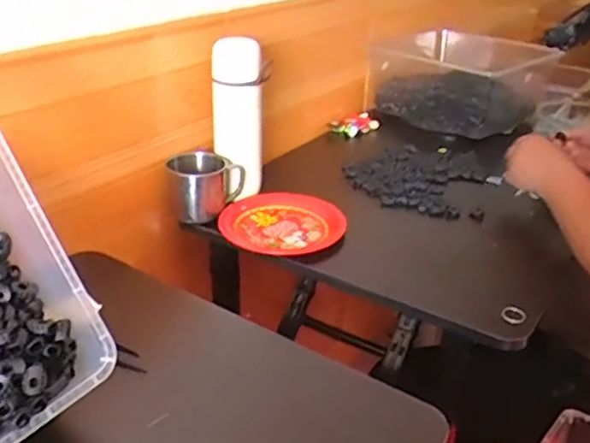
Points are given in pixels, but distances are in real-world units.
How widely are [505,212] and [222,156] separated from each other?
45.3 centimetres

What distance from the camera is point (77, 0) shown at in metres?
1.703

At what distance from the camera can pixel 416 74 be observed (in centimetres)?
135.7

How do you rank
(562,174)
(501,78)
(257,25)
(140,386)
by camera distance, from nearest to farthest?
(140,386), (562,174), (257,25), (501,78)

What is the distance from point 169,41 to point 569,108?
903 millimetres

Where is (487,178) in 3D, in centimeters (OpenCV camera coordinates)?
(32.5, -7.3, 106.4)

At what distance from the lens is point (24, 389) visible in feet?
1.566

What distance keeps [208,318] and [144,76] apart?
427mm

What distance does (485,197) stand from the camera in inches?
40.52

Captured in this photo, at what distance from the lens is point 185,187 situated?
848 mm

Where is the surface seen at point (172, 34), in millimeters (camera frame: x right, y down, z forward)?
(-173, -263, 890)

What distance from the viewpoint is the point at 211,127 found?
93.5cm

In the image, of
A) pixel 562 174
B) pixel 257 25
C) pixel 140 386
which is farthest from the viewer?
pixel 257 25

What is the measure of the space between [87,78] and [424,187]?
0.536 meters

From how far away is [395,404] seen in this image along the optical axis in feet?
1.912

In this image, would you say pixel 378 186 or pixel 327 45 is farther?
pixel 327 45

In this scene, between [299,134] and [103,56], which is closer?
[103,56]

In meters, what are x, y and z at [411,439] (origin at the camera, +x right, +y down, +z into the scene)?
(0.104, 0.193, 0.562)

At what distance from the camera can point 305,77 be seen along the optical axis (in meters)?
1.182

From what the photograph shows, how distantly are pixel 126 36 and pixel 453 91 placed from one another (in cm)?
58.5

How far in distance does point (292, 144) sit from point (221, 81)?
436mm

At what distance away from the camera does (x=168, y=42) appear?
2.936 feet

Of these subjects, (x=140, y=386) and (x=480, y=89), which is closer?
(x=140, y=386)
